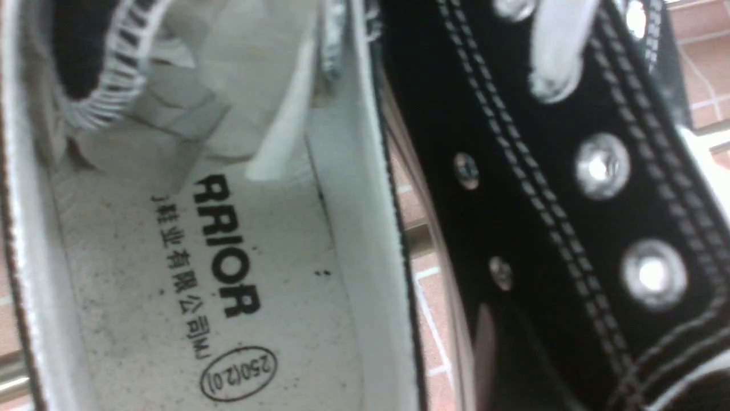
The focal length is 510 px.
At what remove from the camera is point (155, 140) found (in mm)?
119
